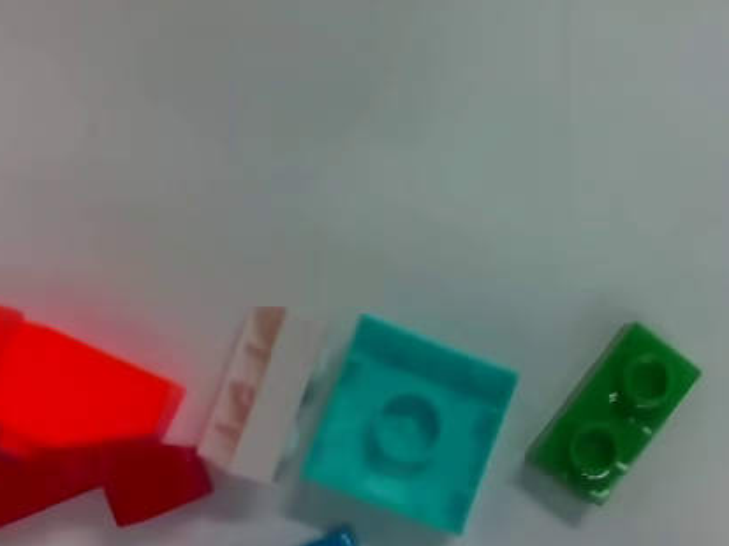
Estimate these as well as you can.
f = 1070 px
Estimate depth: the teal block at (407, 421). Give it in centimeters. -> 19.9 centimeters
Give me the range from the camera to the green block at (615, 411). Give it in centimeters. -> 19.7 centimeters
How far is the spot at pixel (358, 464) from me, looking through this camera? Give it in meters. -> 0.197 meters
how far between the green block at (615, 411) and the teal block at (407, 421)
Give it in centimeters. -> 3.8 centimeters
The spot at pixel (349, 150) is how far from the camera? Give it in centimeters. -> 21.5 centimeters
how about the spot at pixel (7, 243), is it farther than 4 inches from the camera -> Yep
